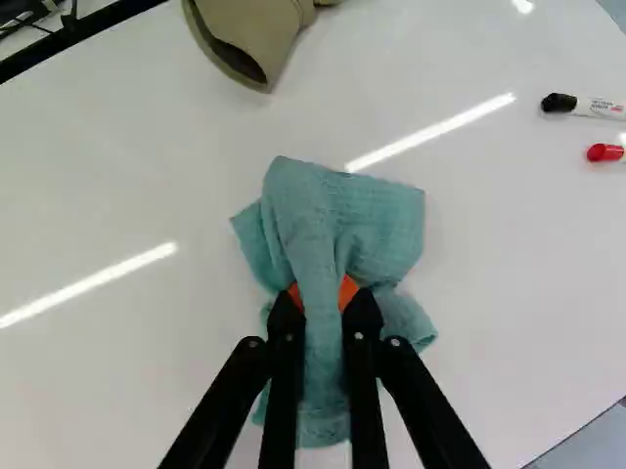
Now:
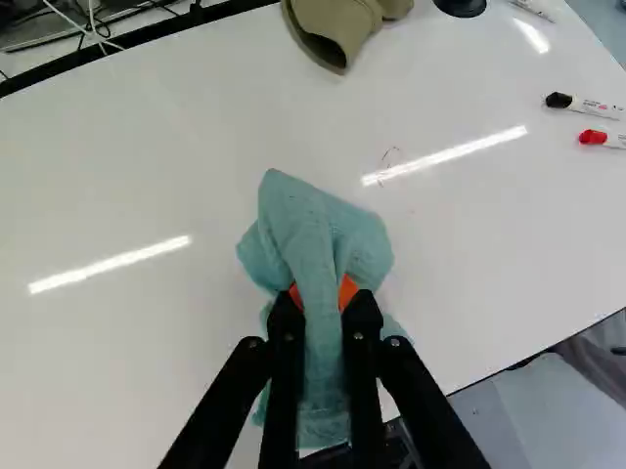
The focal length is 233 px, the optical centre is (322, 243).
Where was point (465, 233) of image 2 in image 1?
[443, 307]
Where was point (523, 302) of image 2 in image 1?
[523, 396]
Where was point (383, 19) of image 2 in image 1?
[317, 5]
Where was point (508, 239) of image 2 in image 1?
[500, 311]
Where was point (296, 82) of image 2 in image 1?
[206, 109]
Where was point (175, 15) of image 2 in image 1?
[48, 33]
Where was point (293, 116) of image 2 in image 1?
[205, 160]
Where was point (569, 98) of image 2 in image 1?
[573, 100]
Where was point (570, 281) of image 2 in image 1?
[582, 359]
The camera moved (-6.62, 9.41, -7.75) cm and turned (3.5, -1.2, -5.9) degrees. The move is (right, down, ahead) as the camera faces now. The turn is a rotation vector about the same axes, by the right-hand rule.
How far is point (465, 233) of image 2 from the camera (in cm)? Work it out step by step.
Match in image 1: (443, 307)
Lens distortion: small
With the camera's turn undone = (443, 307) rotated by (-3.5, 1.2, 5.9) degrees = (444, 336)
Parallax in y = 336 - 233 = 103 px
Pixels from centre = 336 - 243 = 93 px
Depth = (focal length * move down - pixels from centre * move ahead) / parallax = (233 * 9.41 - 93 * (-7.75)) / 103 = (2192.53 - (-720.75)) / 103 = 2913.28 / 103 = 28.3 cm
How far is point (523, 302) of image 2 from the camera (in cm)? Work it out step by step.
Match in image 1: (523, 396)
Lens distortion: small
With the camera's turn undone = (523, 396) rotated by (-3.5, 1.2, 5.9) degrees = (523, 442)
Parallax in y = 442 - 302 = 140 px
Pixels from centre = 442 - 243 = 199 px
Depth = (focal length * move down - pixels from centre * move ahead) / parallax = (233 * 9.41 - 199 * (-7.75)) / 140 = (2192.53 - (-1542.25)) / 140 = 3734.78 / 140 = 26.7 cm
